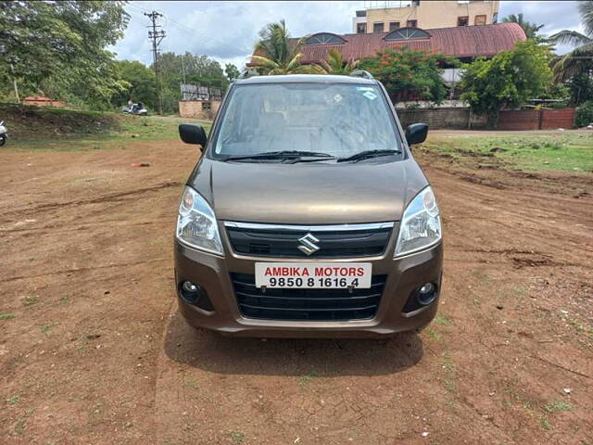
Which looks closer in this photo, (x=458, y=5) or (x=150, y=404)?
(x=150, y=404)

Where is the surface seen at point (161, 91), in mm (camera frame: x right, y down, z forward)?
(-16326, -15877, 55062)

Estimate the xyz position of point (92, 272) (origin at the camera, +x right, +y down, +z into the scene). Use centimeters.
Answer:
(-196, 48, 437)

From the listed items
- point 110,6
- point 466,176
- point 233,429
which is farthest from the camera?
point 110,6

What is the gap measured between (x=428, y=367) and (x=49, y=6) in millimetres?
18623

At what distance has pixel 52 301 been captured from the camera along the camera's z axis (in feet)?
12.2

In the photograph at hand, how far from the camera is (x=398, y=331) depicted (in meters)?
2.67

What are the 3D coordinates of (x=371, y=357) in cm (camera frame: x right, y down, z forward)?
(48, 87, 295)

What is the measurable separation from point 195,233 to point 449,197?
587cm

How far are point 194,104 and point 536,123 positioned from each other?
1163 inches

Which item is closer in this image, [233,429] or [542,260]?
[233,429]

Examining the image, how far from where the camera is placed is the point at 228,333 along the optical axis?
2664mm

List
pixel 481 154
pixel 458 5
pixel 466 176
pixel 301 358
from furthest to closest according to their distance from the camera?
pixel 458 5 → pixel 481 154 → pixel 466 176 → pixel 301 358

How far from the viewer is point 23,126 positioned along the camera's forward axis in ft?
60.5

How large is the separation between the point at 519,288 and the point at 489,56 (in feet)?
127

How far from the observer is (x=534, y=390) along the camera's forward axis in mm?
2602

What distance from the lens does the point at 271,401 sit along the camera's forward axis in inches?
99.1

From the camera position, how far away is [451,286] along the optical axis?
403cm

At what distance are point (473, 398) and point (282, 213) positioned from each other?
1.49 meters

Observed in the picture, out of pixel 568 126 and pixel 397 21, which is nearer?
pixel 568 126

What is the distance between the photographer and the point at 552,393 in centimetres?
258

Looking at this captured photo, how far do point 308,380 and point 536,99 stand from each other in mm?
36295

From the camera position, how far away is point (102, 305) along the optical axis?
11.9ft
